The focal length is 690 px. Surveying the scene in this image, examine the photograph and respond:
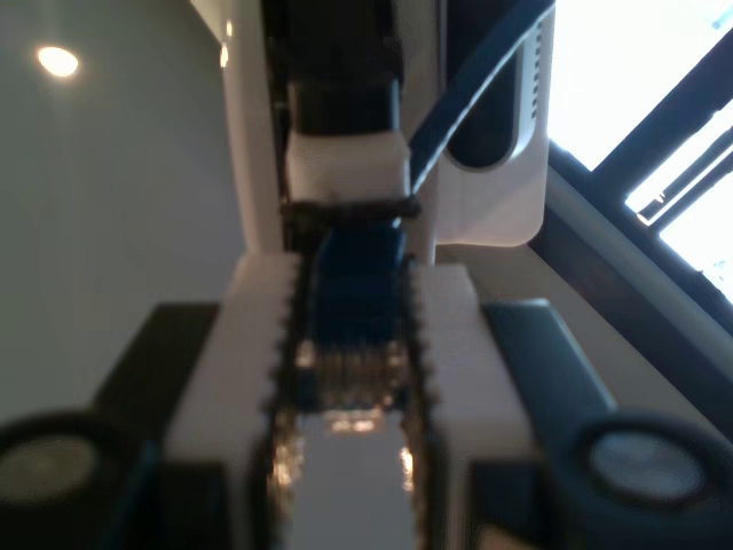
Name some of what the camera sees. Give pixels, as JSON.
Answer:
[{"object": "cable", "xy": [356, 291]}]

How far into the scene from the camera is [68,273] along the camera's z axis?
2.95 meters

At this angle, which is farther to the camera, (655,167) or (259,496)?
(655,167)

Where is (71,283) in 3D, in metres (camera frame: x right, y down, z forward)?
(-1.230, 0.016, 2.959)

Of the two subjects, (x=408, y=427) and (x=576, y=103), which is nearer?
(x=408, y=427)

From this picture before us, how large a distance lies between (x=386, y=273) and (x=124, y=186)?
3220 mm

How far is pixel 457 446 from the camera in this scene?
2.93 inches

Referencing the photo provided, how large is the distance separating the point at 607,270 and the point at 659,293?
25.6 centimetres

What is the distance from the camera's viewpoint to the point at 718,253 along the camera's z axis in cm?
310.7

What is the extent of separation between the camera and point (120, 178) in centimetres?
311.7

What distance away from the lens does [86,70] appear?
10.036ft

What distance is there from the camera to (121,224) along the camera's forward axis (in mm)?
3108

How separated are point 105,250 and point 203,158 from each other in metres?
0.64

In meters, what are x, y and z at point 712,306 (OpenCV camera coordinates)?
(1.620, 0.124, 3.264)

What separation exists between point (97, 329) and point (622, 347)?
100.44 inches

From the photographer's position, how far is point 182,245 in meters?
3.27

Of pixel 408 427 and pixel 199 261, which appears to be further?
pixel 199 261

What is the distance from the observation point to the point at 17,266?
282.5 centimetres
